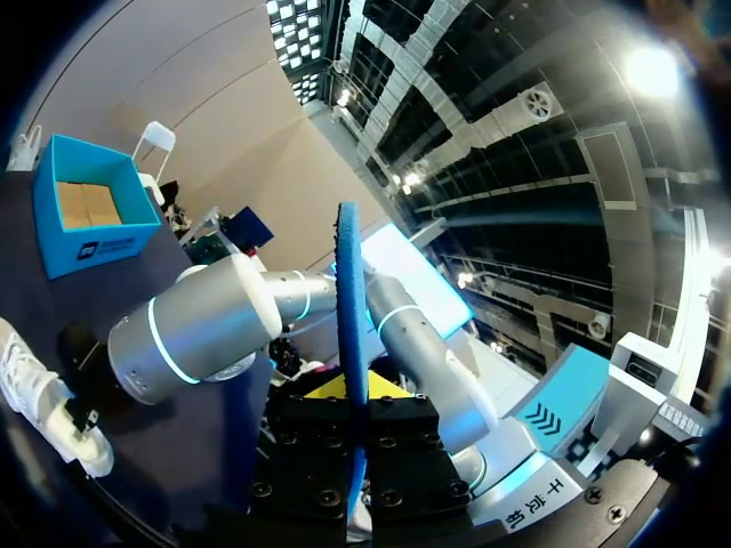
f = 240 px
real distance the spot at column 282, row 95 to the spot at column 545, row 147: 4.75 meters
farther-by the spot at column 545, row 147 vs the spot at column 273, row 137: 1.16 meters
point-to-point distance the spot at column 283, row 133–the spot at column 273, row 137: 0.12 meters
